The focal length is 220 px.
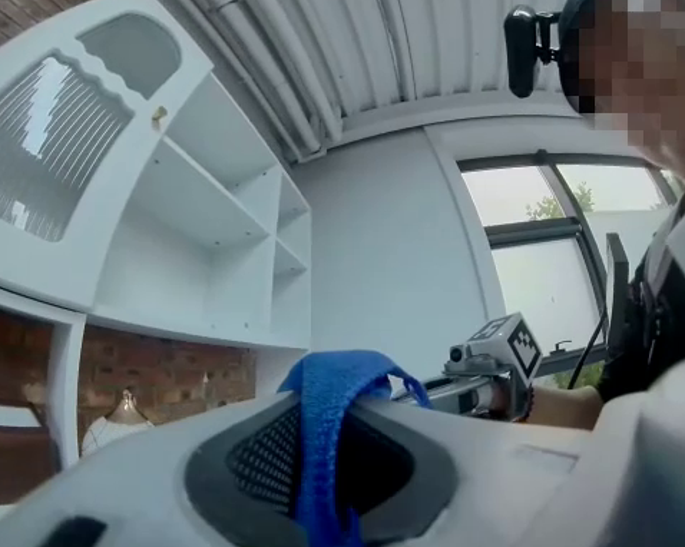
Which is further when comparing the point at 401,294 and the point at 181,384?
the point at 401,294

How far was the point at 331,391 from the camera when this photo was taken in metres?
0.092

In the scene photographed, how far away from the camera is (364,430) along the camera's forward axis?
2.91 inches

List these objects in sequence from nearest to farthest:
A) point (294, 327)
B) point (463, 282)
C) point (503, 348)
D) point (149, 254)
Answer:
point (503, 348), point (149, 254), point (294, 327), point (463, 282)

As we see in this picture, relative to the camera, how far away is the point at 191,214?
47.9cm

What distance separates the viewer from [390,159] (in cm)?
141.6

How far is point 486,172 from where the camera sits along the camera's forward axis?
4.998ft

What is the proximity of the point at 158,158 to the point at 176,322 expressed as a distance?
327mm

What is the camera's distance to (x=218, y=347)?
2.253 feet

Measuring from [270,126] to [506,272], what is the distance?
1765mm

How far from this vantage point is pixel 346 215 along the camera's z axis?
4.428ft

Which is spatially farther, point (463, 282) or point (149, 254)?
point (463, 282)

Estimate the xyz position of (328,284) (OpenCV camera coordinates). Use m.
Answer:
(-0.076, 0.060, 1.221)

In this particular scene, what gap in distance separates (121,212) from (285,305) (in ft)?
2.264

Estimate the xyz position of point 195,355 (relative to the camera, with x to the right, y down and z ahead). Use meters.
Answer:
(-0.476, 0.270, 0.578)

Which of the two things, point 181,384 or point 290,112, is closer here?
point 181,384

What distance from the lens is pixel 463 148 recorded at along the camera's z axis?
1.485 meters

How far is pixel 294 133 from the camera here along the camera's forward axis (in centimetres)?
125.1

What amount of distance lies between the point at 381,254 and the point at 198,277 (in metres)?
0.913

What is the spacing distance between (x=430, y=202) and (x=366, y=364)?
1.314m

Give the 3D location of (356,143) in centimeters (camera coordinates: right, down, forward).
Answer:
(12.6, -99.7, 156.0)

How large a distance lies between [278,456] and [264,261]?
0.567 metres

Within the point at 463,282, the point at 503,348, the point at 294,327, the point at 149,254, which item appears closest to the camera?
the point at 503,348
